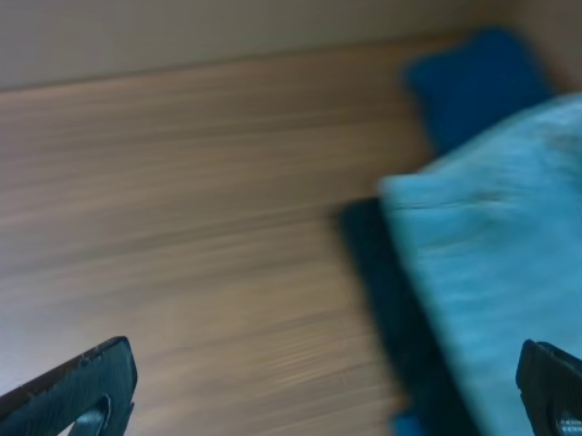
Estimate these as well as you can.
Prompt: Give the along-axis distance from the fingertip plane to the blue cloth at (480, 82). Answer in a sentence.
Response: The blue cloth at (480, 82) lies ahead of the gripper tips, along the gripper axis, by 39.9cm.

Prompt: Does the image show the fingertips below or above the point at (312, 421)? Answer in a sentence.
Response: In the image, the fingertips are above the point at (312, 421).

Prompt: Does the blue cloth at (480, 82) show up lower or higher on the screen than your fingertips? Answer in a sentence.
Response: In the frame, the blue cloth at (480, 82) appears higher than the fingertips.

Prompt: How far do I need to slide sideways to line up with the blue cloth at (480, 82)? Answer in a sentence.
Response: Seen from the wrist camera, the blue cloth at (480, 82) is offset from the fingertips by 16.0cm right.

